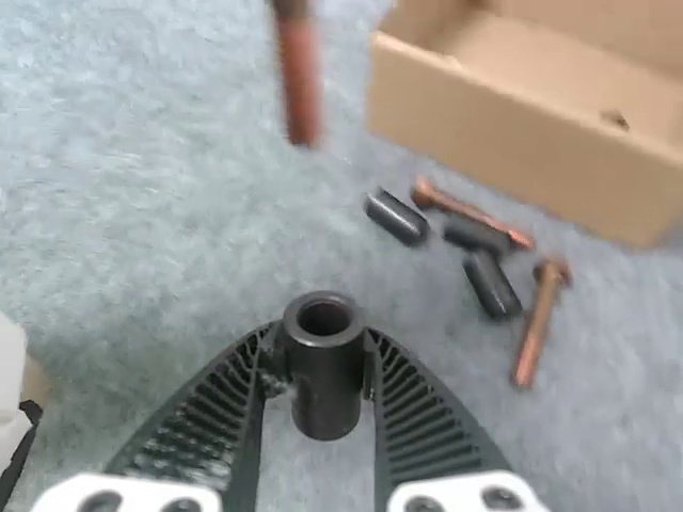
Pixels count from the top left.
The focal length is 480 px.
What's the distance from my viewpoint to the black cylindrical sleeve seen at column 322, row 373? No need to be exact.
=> 12 cm.
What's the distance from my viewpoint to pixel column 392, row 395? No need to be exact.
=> 10 cm.
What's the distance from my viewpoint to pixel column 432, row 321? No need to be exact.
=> 25 cm.
